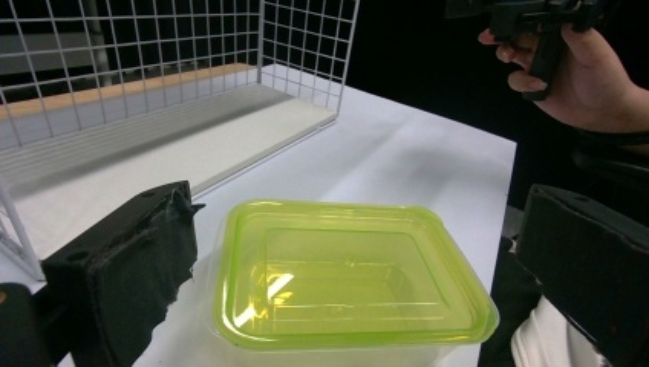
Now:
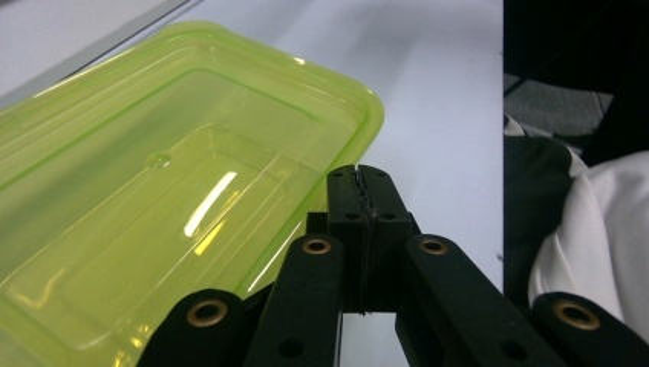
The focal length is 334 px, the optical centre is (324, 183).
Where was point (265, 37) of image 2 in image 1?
[353, 162]
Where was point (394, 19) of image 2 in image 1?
[436, 162]
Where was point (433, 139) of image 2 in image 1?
[454, 238]
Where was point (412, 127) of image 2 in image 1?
hidden
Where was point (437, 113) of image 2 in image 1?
[458, 224]
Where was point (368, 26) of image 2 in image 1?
[418, 165]
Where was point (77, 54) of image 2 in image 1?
[256, 157]
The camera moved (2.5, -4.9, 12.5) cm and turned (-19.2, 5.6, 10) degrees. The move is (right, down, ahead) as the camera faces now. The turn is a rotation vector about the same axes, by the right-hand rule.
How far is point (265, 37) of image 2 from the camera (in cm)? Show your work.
In image 1: (353, 162)
Lens distortion: small
Without the rotation = (353, 162) rotated by (19.2, -5.6, -10) degrees = (306, 41)
Parallax in x = 306 - 265 = 41 px
Pixels from centre = 306 - 324 = -18 px
Depth = (focal length * move right - pixels from centre * move ahead) / parallax = (334 * 2.5 - (-18) * 12.5) / 41 = (835 - (-225)) / 41 = 1060 / 41 = 25.9 cm
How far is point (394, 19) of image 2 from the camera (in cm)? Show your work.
In image 1: (436, 162)
Lens distortion: small
Without the rotation = (436, 162) rotated by (19.2, -5.6, -10) degrees = (393, 27)
Parallax in y = 27 - 19 = 8 px, too small to triangulate
Depth by eye ≈ 29.8 cm
